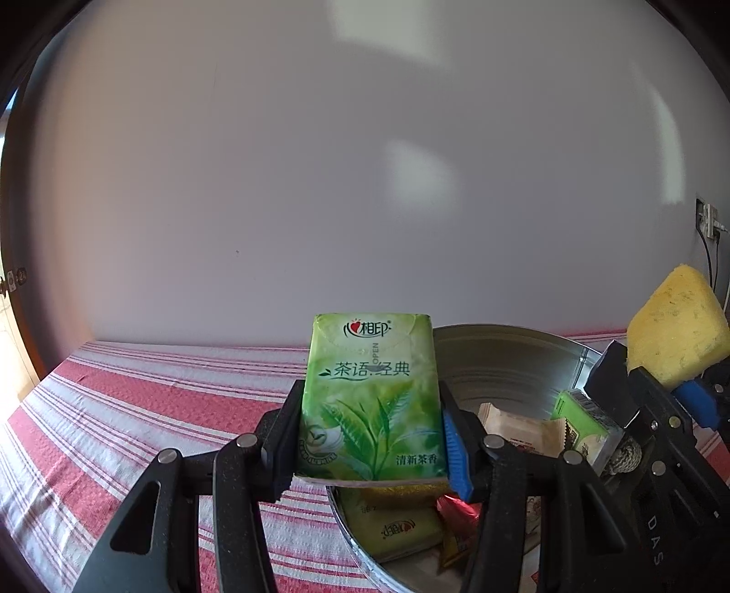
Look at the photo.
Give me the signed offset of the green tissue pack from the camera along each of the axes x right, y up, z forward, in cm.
(0.2, -2.7, 9.4)

